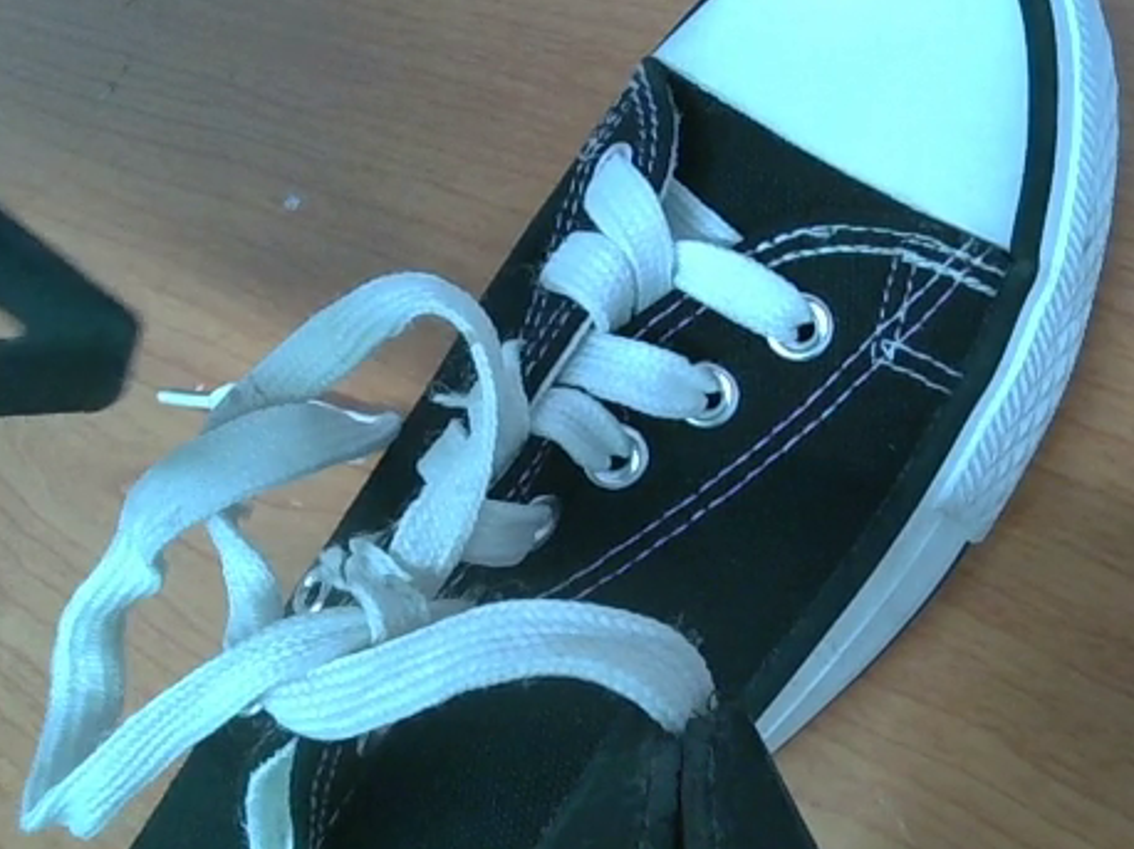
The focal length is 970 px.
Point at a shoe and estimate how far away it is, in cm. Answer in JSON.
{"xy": [758, 372], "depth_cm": 13.9}
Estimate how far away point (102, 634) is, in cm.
12.2
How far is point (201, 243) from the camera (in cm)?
24.1
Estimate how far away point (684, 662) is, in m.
0.092
